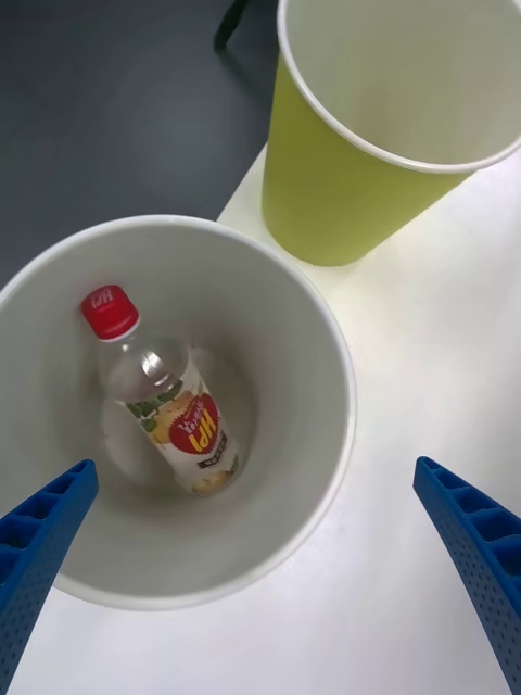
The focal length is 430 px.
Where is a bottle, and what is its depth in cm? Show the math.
Position in the image: (165, 392)
Edge pixels: (129, 413), (192, 361)
Size in pixels = √((192 − 129)² + (413 − 361)²) = 82 px
Actual size ≈ 5.7 cm
Depth = focal length × actual size / size in pixels = 430 × 5.7 / 82 = 29.9 cm
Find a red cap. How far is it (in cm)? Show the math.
Position in the image: (109, 312)
Edge pixels: (96, 291), (124, 333)
Size in pixels = √((124 − 96)² + (333 − 291)²) = 50 px
Actual size ≈ 3.3 cm
Depth = focal length × actual size / size in pixels = 430 × 3.3 / 50 = 28.4 cm
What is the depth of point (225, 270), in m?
0.290
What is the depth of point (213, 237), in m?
0.257
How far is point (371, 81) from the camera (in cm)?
42.8
